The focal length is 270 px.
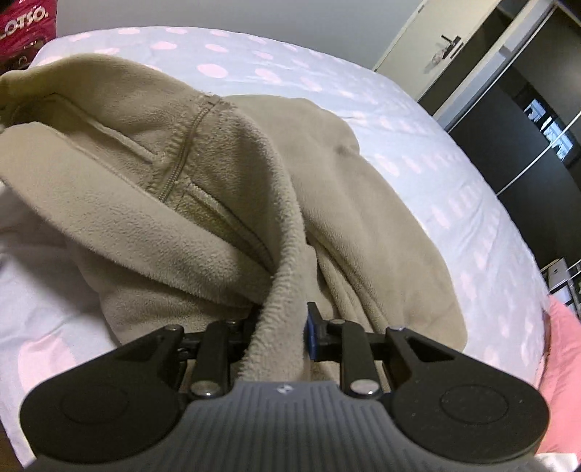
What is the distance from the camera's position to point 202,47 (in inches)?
23.67

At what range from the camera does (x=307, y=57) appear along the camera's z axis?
87.4cm

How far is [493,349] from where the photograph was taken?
17.69 inches

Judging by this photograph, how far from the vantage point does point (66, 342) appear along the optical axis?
0.564ft

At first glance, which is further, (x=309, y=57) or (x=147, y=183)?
(x=309, y=57)

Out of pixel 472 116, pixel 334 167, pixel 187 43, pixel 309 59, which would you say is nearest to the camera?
pixel 334 167

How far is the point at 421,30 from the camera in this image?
1588mm

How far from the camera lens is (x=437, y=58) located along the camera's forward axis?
1496 millimetres

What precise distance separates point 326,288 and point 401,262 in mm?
112

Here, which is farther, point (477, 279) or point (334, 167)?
point (477, 279)

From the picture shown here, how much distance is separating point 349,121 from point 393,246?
482 millimetres

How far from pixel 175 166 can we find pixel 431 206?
0.628 m

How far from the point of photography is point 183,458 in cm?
3.5

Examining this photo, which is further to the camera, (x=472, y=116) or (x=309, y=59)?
(x=472, y=116)

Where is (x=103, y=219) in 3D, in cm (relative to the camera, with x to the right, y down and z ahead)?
(-9.2, -1.4, 11.4)

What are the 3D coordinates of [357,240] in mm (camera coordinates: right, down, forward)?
(75, -7, 285)

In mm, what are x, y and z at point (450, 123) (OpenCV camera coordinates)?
(1417, -1062, 1892)

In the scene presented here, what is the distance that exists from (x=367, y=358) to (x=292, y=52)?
1.090m

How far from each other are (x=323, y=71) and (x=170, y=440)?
104.9 cm

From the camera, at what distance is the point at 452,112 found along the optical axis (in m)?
1.804

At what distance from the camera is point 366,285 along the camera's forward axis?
268 millimetres

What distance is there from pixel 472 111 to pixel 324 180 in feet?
7.589

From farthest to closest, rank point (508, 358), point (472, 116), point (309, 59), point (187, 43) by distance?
1. point (472, 116)
2. point (309, 59)
3. point (187, 43)
4. point (508, 358)
